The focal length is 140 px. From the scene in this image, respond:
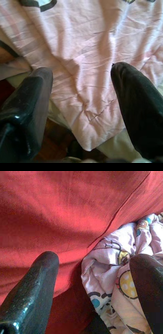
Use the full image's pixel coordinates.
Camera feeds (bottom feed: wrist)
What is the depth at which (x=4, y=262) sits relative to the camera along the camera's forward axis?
131 millimetres

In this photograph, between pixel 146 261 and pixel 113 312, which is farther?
pixel 113 312

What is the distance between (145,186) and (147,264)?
15.9cm

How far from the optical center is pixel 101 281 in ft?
1.25

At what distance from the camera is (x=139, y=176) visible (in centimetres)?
15.1

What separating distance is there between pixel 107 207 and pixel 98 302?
276mm

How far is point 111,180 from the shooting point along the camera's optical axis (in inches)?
5.17

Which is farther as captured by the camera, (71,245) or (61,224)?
(71,245)

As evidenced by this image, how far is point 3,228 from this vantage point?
0.10 metres

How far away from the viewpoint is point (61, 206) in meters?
0.12

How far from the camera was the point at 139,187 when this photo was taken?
178 millimetres

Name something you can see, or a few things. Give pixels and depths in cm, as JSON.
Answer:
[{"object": "quilt", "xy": [118, 273], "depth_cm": 37.2}, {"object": "red pillow", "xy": [42, 215], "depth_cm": 11.3}]

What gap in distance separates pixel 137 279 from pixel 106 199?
0.10 metres

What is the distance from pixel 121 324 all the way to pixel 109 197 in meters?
0.33

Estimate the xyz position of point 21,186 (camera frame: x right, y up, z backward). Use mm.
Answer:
(-37, 40, -83)

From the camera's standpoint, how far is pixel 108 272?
0.38 metres

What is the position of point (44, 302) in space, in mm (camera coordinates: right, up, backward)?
(-19, -26, -70)

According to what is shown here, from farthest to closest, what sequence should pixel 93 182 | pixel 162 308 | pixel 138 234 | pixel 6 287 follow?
pixel 138 234 > pixel 6 287 > pixel 93 182 > pixel 162 308
